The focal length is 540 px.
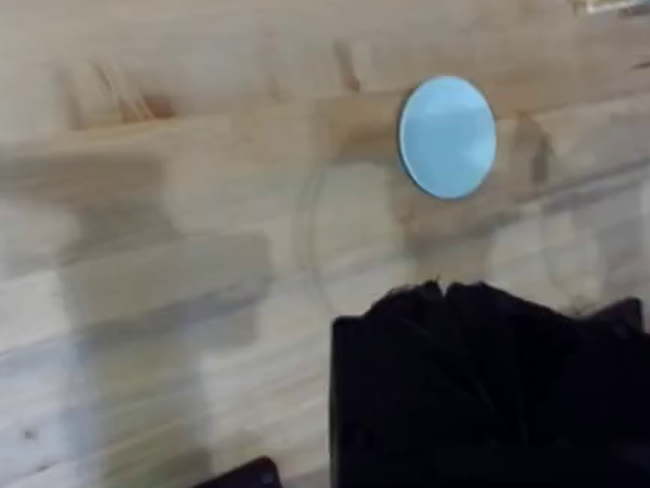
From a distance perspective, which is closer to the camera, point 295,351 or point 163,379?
point 163,379

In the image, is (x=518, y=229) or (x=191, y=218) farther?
(x=518, y=229)

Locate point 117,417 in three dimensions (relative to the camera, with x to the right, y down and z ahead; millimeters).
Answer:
(-154, 128, 397)

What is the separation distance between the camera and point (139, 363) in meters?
0.402

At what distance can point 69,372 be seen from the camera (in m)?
0.380

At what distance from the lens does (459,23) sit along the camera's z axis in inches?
20.73

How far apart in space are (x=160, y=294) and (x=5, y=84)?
0.174 m

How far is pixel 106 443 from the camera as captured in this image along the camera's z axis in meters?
0.394

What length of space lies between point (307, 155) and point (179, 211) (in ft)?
0.386

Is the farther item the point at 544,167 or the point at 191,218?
the point at 544,167

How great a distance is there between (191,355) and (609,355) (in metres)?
0.330

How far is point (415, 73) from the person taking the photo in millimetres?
505

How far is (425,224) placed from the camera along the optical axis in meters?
0.520

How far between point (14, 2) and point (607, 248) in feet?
2.071

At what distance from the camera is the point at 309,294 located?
0.466 m

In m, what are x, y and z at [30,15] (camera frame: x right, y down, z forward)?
(-0.196, -0.151, 0.361)

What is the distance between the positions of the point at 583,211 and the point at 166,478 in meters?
0.514

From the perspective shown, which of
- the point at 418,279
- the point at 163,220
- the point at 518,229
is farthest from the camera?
the point at 518,229

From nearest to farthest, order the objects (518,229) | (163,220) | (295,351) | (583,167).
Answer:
(163,220) < (295,351) < (518,229) < (583,167)

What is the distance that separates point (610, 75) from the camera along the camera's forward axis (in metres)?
0.631

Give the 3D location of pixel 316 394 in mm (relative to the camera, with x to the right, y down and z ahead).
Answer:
(-7, 132, 474)

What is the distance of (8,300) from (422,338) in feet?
1.025

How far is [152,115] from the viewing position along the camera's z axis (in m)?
0.400
